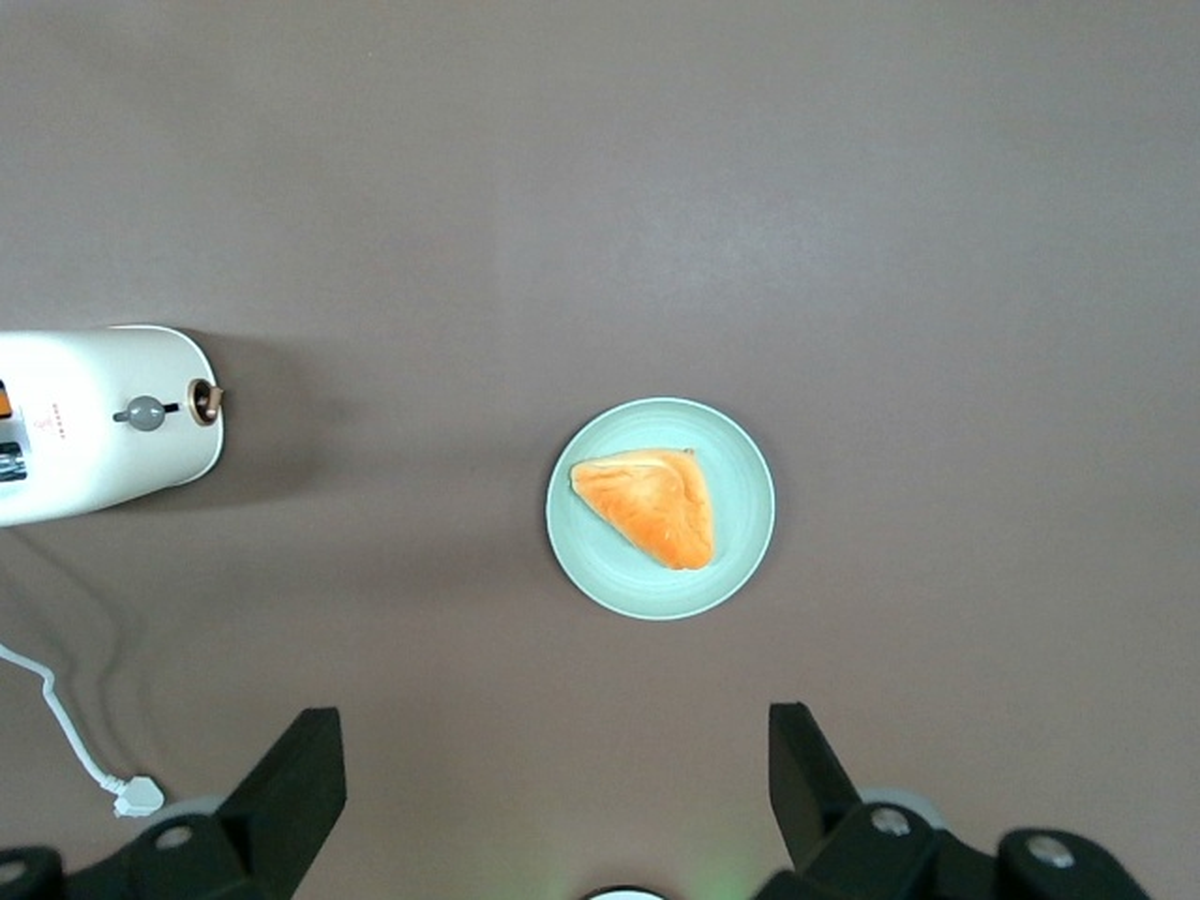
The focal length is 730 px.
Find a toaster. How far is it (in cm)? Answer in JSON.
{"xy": [104, 422], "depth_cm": 47.8}
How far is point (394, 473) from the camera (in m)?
0.643
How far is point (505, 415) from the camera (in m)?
0.637
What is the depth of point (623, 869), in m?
0.712
